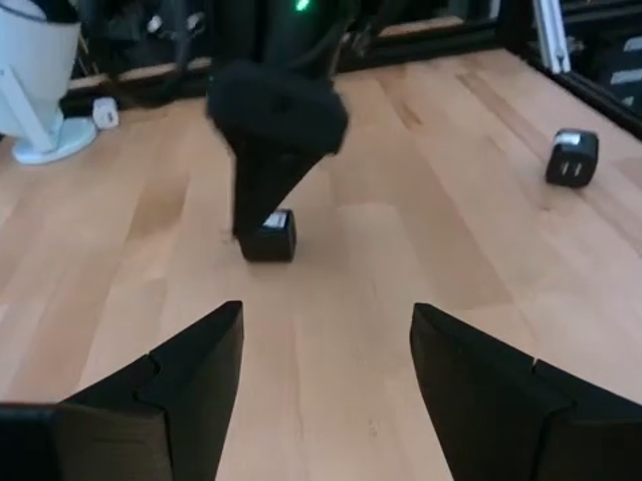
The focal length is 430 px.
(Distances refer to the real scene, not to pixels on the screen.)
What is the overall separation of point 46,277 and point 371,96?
414 mm

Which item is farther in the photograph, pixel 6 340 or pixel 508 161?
pixel 508 161

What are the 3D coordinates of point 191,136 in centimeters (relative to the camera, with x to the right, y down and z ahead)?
(-15.7, -12.6, 51.4)

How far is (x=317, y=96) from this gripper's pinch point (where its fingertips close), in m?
0.111

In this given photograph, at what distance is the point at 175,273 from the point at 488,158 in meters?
0.302

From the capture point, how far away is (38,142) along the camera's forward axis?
0.482 m

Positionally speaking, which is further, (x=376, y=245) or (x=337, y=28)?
(x=376, y=245)

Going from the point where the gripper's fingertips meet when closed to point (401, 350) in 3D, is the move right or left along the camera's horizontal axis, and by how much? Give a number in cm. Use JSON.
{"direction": "right", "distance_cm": 4.8}

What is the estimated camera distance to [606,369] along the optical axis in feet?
0.814

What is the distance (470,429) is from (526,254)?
0.879 feet

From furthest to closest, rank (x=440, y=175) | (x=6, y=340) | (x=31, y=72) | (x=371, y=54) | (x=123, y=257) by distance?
(x=371, y=54) → (x=31, y=72) → (x=440, y=175) → (x=123, y=257) → (x=6, y=340)

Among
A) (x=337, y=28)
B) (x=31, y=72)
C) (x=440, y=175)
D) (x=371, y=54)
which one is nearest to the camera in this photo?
(x=337, y=28)

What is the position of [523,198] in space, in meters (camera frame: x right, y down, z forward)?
(0.165, -0.034, 0.369)

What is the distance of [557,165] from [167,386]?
15.04 inches

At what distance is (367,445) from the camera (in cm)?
22.5

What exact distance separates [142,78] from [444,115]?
45.6cm

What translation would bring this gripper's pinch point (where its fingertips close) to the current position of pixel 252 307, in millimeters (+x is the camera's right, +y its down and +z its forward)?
(-50, 27, 191)

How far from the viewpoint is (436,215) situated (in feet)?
1.182

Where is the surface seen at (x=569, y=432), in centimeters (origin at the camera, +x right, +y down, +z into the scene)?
(3.1, 2.4, 5.7)

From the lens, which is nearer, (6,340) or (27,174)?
(6,340)

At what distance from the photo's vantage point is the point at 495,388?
0.237 feet

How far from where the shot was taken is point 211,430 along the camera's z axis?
7.7 centimetres

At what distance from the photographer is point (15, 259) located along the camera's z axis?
36.4 cm

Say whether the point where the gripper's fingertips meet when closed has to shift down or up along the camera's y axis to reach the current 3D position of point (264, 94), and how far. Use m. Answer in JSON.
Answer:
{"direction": "up", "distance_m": 0.082}

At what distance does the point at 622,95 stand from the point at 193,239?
2.232 ft

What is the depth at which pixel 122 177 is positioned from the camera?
0.457 meters

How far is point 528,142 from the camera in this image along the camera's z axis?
0.433m
